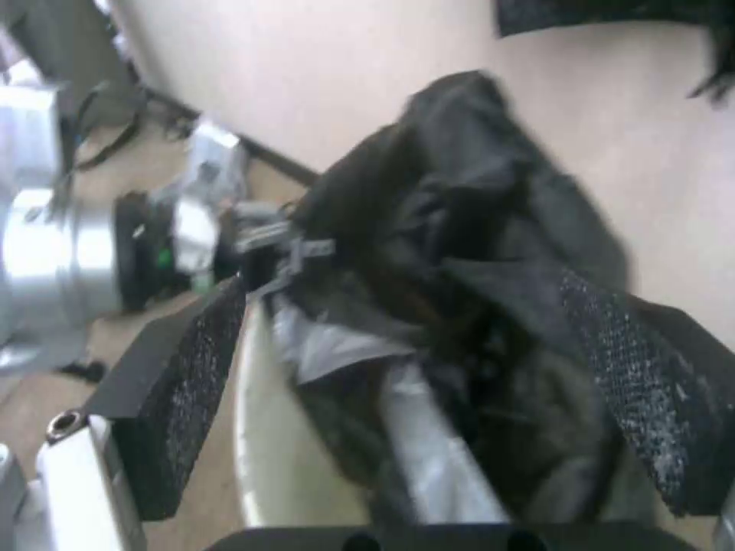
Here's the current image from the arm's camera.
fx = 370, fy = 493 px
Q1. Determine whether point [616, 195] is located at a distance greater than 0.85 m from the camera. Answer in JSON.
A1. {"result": false}

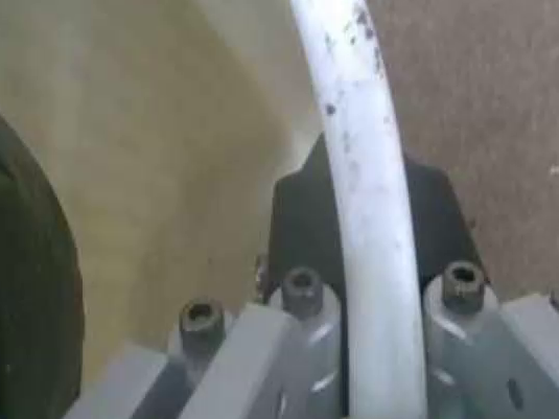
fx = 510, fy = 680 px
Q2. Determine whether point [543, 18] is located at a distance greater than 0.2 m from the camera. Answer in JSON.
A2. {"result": true}

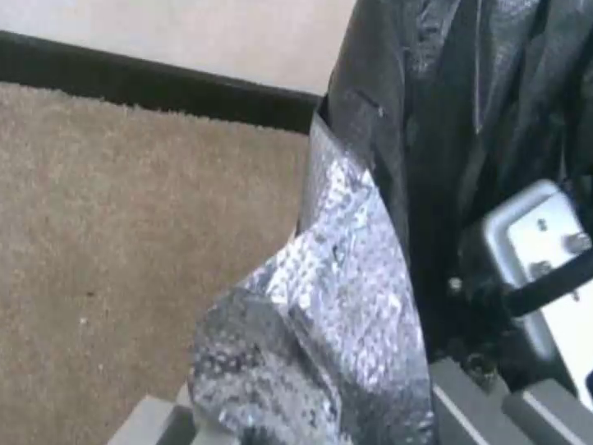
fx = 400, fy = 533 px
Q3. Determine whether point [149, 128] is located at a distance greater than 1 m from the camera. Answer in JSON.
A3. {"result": false}

